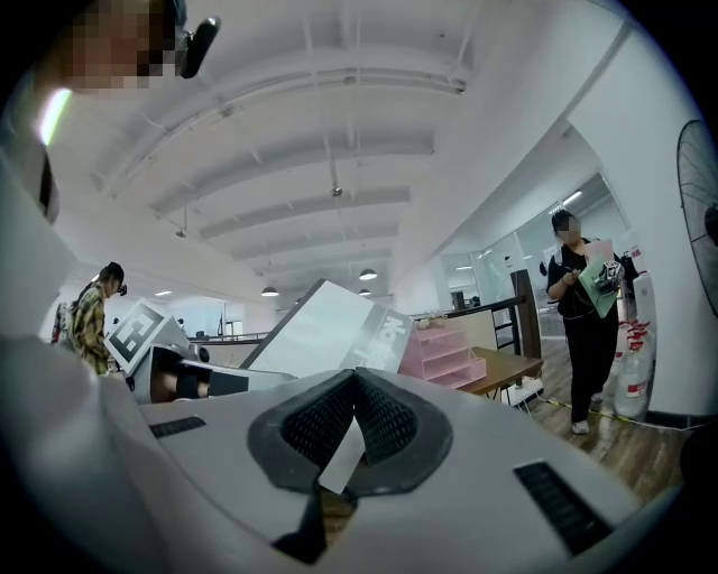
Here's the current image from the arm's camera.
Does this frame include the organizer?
Yes.
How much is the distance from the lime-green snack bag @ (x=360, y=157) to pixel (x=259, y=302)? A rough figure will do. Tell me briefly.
I can't see the lime-green snack bag here.
